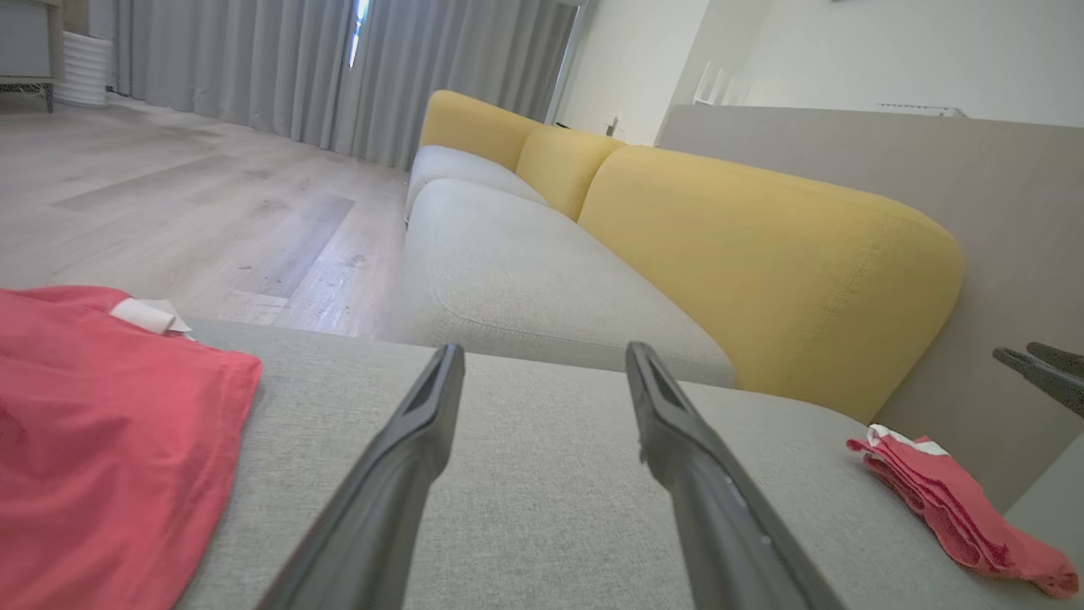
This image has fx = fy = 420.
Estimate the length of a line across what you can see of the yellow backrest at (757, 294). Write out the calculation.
Actual size ≈ 40.8 cm
Edges: (736, 373), (790, 176)
Size in the image = √((790 - 736)² + (373 - 176)²) = 204 px
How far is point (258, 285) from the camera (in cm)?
108.2
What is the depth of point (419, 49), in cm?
300.6
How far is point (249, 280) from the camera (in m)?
1.096
